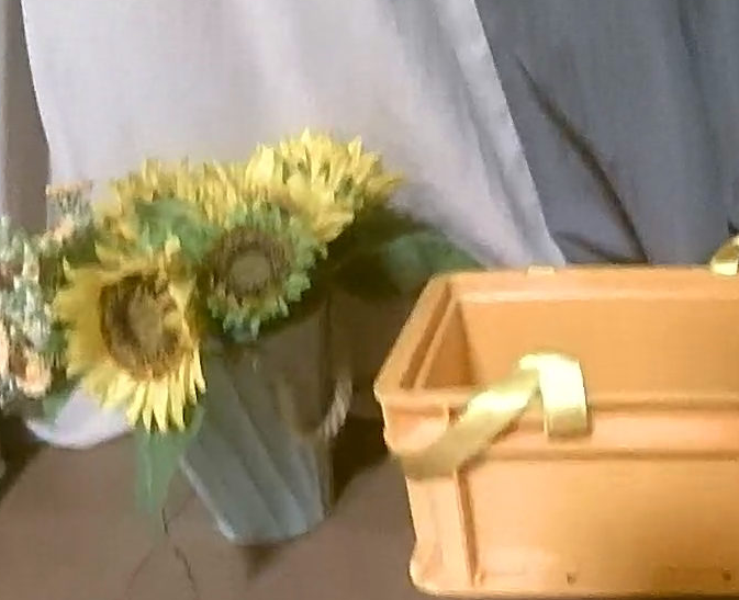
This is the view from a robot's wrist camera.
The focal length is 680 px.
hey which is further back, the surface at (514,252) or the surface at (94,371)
the surface at (514,252)

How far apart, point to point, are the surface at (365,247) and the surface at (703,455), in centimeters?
about 27.0 cm

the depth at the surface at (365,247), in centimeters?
about 48.0 cm

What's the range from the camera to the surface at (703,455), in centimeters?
about 30.6 cm

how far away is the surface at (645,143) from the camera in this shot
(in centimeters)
about 43.0 cm

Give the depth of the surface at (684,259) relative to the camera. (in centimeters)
about 46.0 cm

